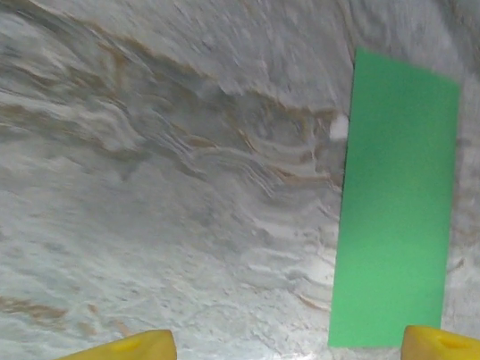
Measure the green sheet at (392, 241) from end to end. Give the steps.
Actual size ≈ 20.3 cm
Edge pixels: (383, 345), (410, 65)
Size in pixels = √((410 - 383)² + (345 - 65)²) = 281 px
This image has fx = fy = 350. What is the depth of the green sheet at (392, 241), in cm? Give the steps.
Distance = focal length · actual size / size in pixels = 350 · 20.3 / 281 = 25.3 cm
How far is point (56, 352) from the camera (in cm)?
15.8
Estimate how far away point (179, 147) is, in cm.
18.1
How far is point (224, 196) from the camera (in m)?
0.19
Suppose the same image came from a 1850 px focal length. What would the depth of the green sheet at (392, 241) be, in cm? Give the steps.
Distance = focal length · actual size / size in pixels = 1850 · 20.3 / 281 = 133.6 cm
